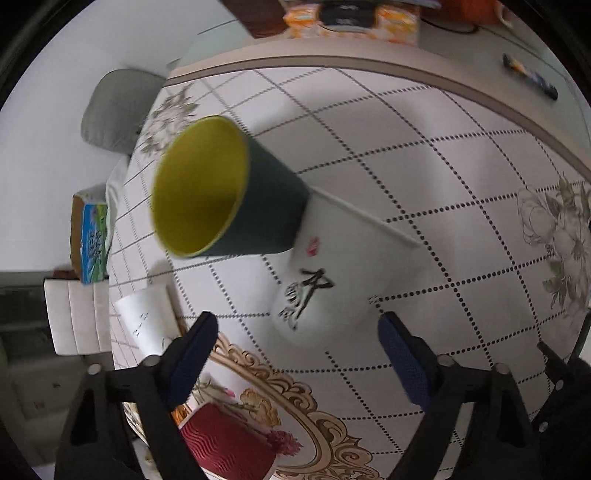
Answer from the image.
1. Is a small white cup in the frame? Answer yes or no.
yes
